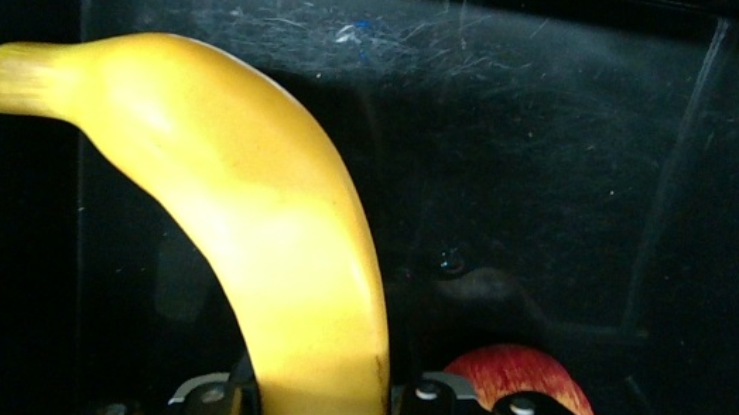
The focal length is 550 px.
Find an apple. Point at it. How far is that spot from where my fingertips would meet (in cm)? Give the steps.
Where the fingertips would meet: at (334, 351), depth ≈ 16.4 cm
Apple: at (500, 370), depth ≈ 19.9 cm
Forward = object depth − fingertip depth = 19.9 − 16.4 = 3.5 cm
Right of the fingertips ≈ 5.8 cm
Down from the fingertips ≈ 2.0 cm
Total distance = √(forward² + right² + down²) = √(3.5² + 5.8² + 2.0²) = 7.1 cm
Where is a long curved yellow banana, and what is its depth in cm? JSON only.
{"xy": [228, 151], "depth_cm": 11.5}
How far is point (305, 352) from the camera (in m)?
0.119
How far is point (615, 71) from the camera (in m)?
0.200
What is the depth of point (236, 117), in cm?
11.7
